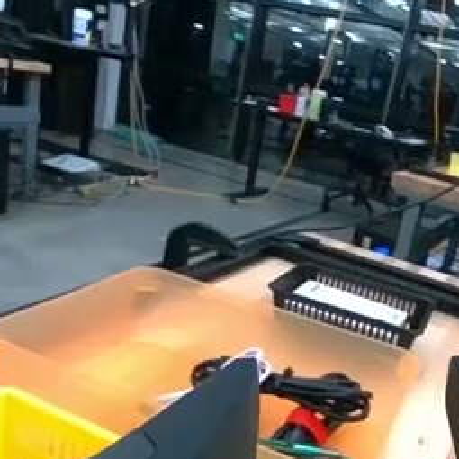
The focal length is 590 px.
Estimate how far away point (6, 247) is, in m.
2.862
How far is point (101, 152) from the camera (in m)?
4.915
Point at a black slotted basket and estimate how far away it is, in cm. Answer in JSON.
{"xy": [396, 301], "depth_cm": 64.4}
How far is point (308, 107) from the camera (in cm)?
458.2
